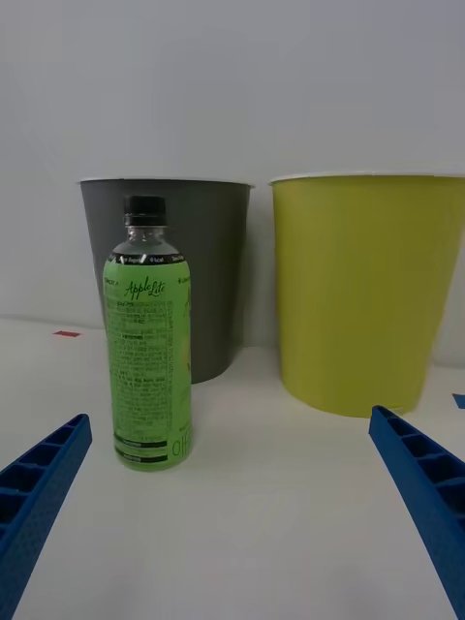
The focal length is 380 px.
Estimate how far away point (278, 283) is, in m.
0.422
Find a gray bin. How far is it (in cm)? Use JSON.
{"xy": [210, 227], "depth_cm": 38.9}
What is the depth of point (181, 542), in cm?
23.3
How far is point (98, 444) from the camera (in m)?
0.329
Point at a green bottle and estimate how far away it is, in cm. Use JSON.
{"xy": [145, 289], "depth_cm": 25.4}
